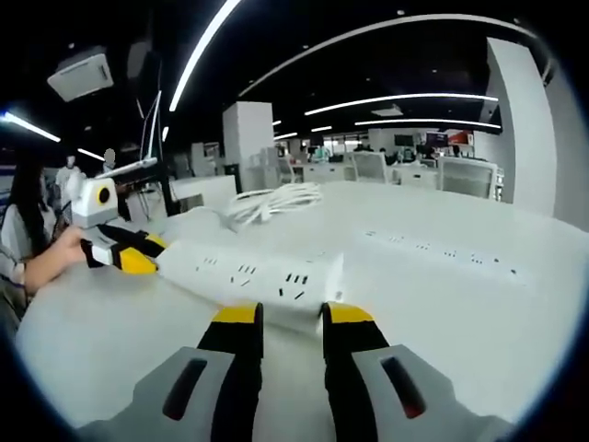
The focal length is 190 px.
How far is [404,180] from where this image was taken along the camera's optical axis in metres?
1.839

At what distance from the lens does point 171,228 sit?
0.377 meters

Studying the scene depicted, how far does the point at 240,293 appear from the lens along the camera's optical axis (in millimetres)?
154

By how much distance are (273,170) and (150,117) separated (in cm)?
313.3

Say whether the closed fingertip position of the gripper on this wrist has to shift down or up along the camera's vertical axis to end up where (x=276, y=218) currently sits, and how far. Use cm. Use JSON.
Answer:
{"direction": "up", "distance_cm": 5.7}

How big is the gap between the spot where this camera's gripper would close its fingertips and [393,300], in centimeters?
7.9

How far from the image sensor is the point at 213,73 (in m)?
2.669

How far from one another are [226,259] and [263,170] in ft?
12.843

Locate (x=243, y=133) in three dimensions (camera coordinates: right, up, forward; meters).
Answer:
(-1.165, 2.022, 4.115)

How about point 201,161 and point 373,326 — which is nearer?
point 373,326

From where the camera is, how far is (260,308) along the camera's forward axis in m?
0.102

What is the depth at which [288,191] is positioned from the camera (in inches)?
16.49

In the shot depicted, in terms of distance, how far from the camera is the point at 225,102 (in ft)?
13.249

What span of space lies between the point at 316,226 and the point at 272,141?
183.60 inches

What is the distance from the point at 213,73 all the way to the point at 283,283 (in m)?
4.070

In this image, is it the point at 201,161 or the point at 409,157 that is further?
the point at 201,161

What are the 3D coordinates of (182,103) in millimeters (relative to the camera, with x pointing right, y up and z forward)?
(-2702, 2836, 3547)

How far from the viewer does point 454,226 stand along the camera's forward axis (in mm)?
270

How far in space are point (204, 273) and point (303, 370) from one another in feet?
0.445

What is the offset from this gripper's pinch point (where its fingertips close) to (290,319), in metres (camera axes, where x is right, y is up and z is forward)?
(-0.014, -0.021, 0.006)

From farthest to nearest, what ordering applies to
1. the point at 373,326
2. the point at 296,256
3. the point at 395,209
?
the point at 395,209 → the point at 296,256 → the point at 373,326

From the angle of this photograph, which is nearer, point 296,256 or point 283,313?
point 283,313

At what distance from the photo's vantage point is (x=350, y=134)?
467.0 centimetres

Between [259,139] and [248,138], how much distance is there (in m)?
0.258

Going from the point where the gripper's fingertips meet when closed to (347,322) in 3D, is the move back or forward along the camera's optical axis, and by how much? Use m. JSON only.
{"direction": "back", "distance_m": 0.043}

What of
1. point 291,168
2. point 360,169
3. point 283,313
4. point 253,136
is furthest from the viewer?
point 253,136

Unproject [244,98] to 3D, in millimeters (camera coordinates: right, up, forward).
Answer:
(-1218, 3024, 4039)
